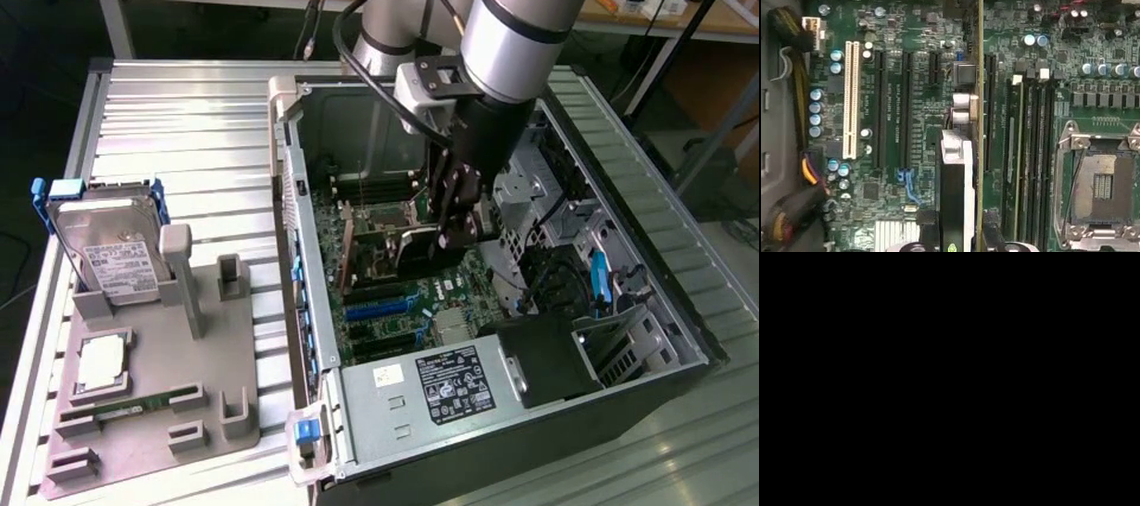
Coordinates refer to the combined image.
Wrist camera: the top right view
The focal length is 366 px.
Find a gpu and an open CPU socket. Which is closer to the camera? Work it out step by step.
Gpu: pixel (957, 203), depth ≈ 13.1 cm
Open CPU socket: pixel (1106, 184), depth ≈ 29.0 cm
Depths: 13.1 < 29.0
Answer: gpu
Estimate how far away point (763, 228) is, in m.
0.21
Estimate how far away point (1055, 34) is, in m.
0.28
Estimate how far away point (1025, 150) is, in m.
0.28
